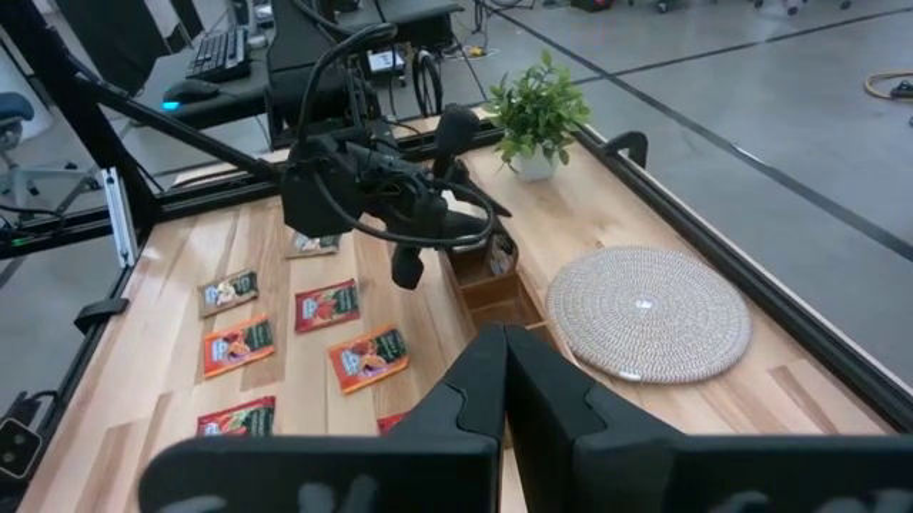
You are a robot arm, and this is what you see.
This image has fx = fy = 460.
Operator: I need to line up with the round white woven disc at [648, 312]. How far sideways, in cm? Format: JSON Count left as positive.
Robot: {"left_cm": -18.5}
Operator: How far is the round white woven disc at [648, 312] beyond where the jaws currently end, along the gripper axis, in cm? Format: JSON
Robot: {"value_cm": 32.9}
